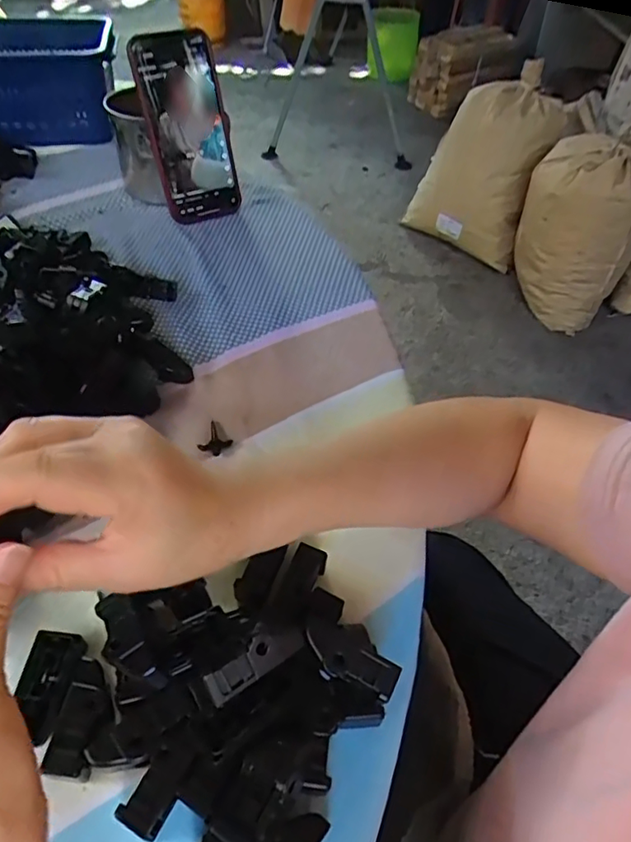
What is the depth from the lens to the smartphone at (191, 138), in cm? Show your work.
Edges: (165, 30), (211, 219)
Real size across the view ≈ 18.6 cm
Size in pixels = √((211 - 165)² + (219 - 30)²) = 195 px
Focal length ≈ 550 px
Distance = focal length · real size / size in pixels = 550 · 18.6 / 195 = 52.5 cm
